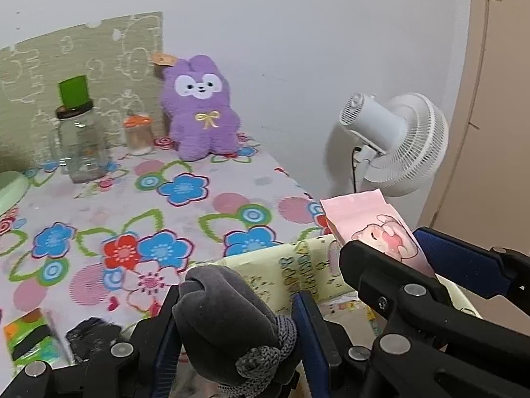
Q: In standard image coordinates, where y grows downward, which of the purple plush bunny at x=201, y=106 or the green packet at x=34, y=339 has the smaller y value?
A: the purple plush bunny
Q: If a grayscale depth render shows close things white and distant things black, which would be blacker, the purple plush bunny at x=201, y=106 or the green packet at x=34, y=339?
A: the purple plush bunny
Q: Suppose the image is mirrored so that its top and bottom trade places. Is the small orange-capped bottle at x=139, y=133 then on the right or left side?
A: left
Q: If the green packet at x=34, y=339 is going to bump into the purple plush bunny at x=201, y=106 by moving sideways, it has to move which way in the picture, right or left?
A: right
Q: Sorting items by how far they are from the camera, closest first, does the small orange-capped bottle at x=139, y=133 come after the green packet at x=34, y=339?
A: yes
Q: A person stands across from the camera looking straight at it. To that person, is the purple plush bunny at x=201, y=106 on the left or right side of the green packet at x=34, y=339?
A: left
